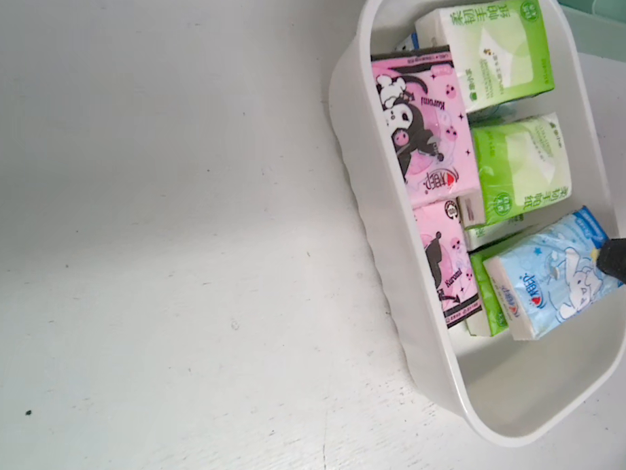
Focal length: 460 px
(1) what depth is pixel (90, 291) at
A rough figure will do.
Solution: 23 cm
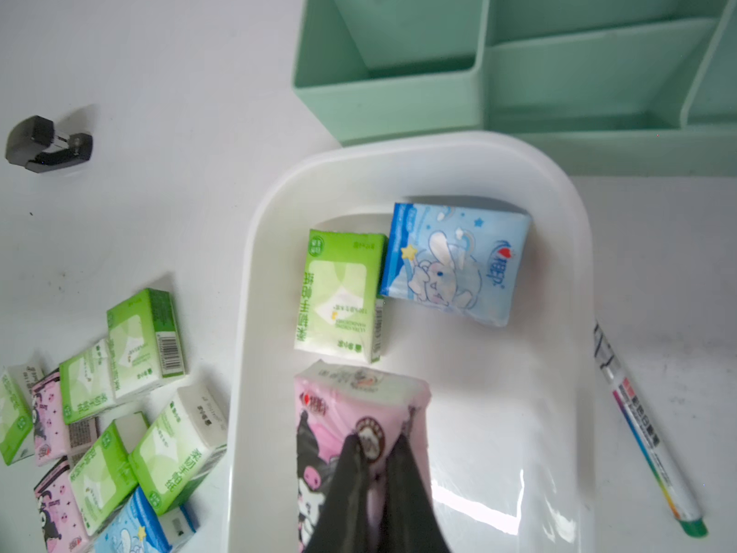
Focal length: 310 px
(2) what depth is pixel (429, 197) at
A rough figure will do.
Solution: 19 cm
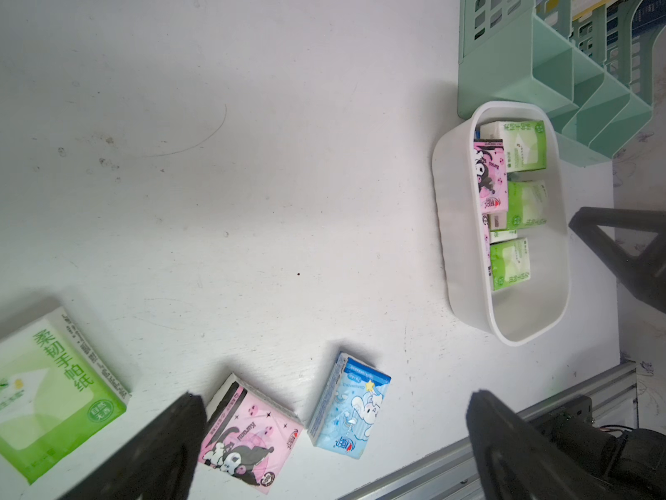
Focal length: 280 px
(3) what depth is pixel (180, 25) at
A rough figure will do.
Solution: 22 cm
